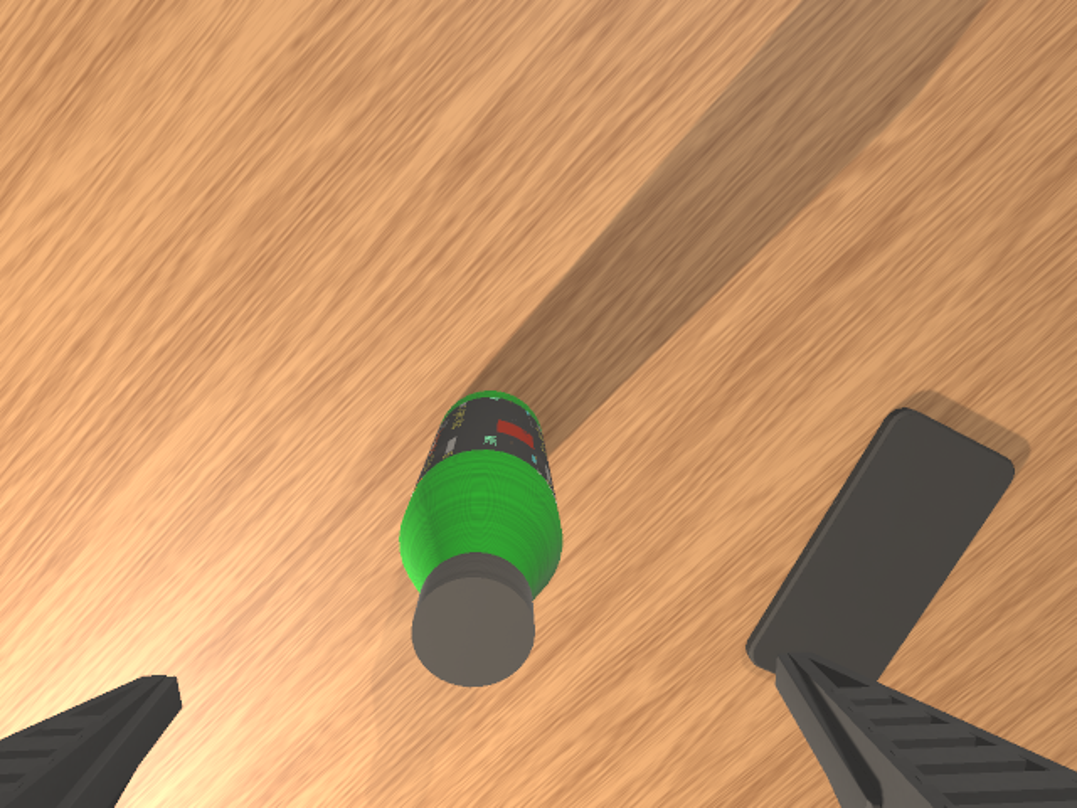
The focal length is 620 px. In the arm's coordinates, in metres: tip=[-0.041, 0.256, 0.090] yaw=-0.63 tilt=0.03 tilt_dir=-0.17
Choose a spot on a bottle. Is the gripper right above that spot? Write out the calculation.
Bottle: at (480, 541)
Where the gripper would land: (491, 504)
Gap right in the picture ≈ -0.003 m
Gap up in the picture ≈ -0.005 m
Picture right, in the arm's axes = (cos(yaw), sin(yaw)) = (cos(-0.63), sin(-0.63)) = (0.808, -0.589)
Picture up, in the arm's axes = (-sin(yaw), cos(yaw)) = (0.589, 0.808)
Move = gap right · picture right + gap up · picture up = -0.003 · (0.808, -0.589) + (-0.005) · (0.589, 0.808) = (-0.005, -0.002) m
Goal = tip + move = (-0.041, 0.256) + (-0.005, -0.002) = (-0.046, 0.254) m
Length of the move = √((-0.005)² + (-0.002)²) = 0.005 m
Lined up (within 0.02 m)? 0.005 < 0.02, so yes
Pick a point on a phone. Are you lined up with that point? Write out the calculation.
Phone: at (884, 546)
Where the gripper would land: (491, 504)
Gap right in the picture ≈ 0.199 m
Gap up in the picture ≈ -0.080 m
Picture right, in the arm's axes = (cos(yaw), sin(yaw)) = (cos(-0.63), sin(-0.63)) = (0.808, -0.589)
Picture up, in the arm's axes = (-sin(yaw), cos(yaw)) = (0.589, 0.808)
Move = gap right · picture right + gap up · picture up = 0.199 · (0.808, -0.589) + (-0.080) · (0.589, 0.808) = (0.114, -0.182) m
Goal = tip + move = (-0.041, 0.256) + (0.114, -0.182) = (0.073, 0.074) m
Length of the move = √(0.114² + (-0.182)²) = 0.215 m
Lined up (within 0.02 m)? 0.215 ≥ 0.02, so no
